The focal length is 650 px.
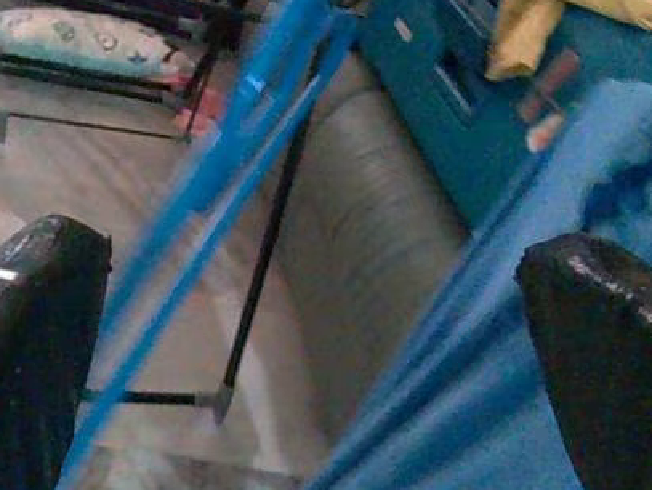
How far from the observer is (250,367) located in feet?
3.313

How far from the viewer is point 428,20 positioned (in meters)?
0.877

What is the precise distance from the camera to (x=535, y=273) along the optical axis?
0.330 feet

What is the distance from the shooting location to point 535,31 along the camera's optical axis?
0.709 m

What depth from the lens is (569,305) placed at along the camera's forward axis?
91 mm

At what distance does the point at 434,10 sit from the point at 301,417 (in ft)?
1.976

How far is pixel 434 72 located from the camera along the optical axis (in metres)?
0.873

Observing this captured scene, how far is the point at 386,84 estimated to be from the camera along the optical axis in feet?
3.180

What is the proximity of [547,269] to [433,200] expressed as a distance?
2.612ft

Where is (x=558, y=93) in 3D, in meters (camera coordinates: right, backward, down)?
(0.240, -0.708, -0.159)

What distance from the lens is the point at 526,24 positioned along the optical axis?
70.2 cm

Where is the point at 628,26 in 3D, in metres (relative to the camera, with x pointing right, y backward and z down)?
(0.307, -0.700, -0.224)

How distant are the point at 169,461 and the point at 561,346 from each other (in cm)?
83.7

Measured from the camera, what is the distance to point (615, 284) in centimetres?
8.3

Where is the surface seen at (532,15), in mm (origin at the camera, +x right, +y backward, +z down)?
(213, -699, -240)
